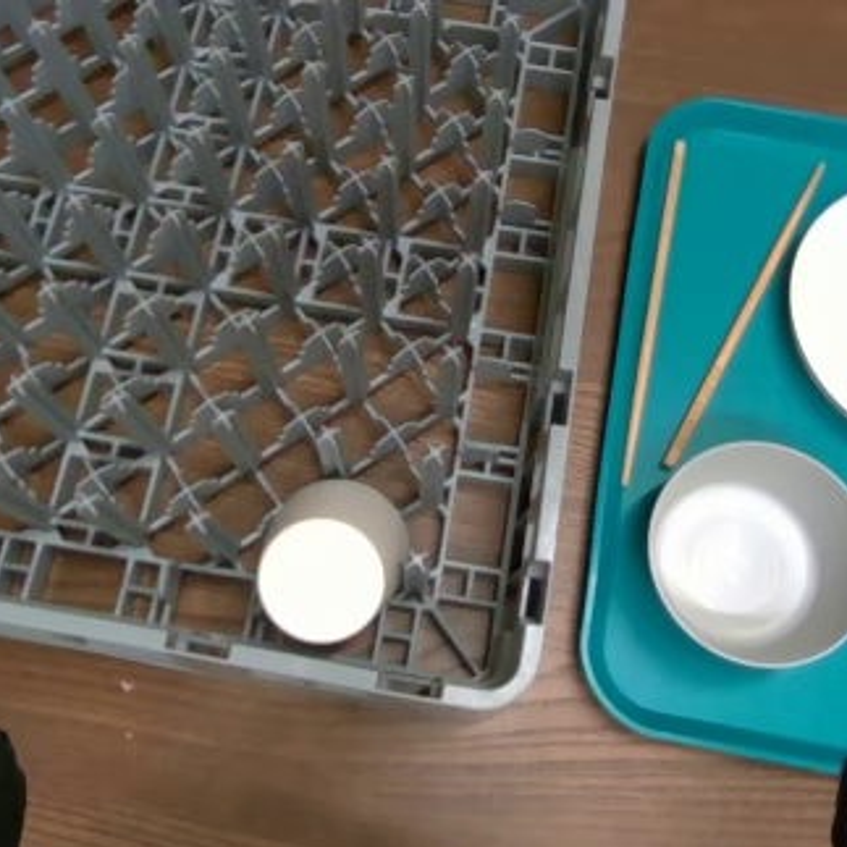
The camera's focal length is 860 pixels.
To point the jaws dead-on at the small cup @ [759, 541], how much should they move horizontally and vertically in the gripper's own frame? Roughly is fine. 7 inches to the right and 7 inches down
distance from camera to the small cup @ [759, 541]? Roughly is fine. around 19 inches
